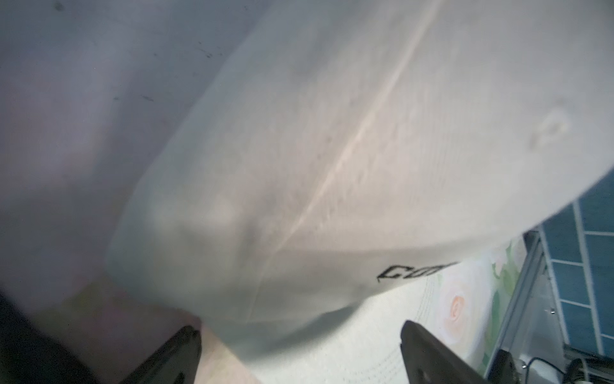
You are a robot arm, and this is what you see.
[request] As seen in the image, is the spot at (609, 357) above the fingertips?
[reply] No.
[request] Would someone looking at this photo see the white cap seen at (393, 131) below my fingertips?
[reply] No.
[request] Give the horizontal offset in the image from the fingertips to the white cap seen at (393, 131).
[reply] 2.0 cm to the right.
